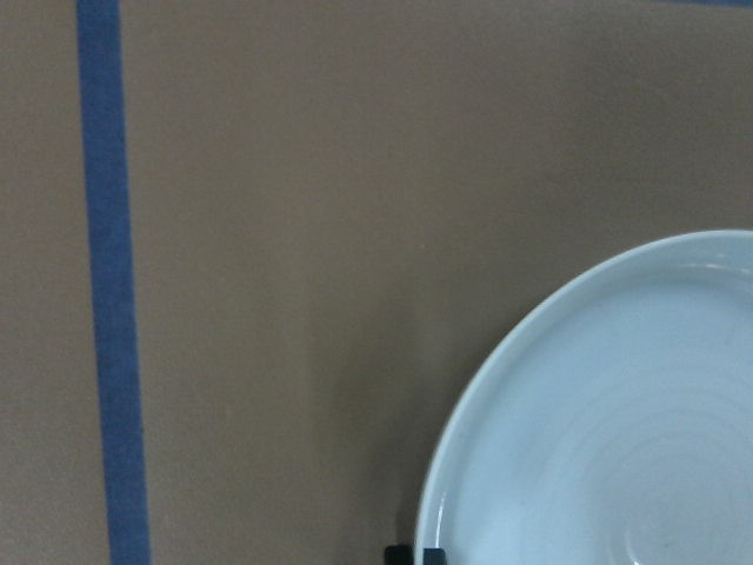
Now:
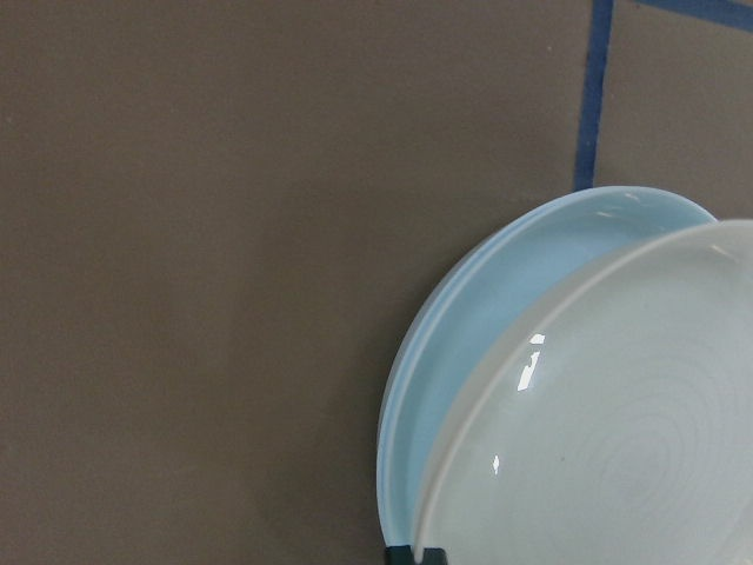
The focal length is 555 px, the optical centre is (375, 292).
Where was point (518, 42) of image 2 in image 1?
out of view
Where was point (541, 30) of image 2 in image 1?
out of view
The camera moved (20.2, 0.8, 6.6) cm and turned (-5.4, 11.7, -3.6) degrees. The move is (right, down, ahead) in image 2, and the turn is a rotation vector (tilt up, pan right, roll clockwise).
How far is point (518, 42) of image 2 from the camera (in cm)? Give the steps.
In image 1: out of view, so can't triangulate
Depth by eye ≈ 19.3 cm
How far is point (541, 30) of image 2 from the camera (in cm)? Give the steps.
In image 1: out of view, so can't triangulate
Depth by eye ≈ 19.6 cm
